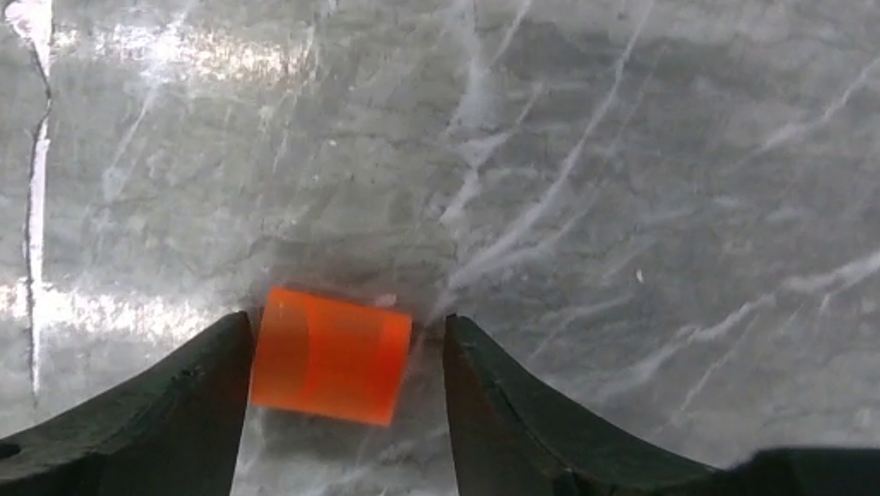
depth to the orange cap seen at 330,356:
5 in
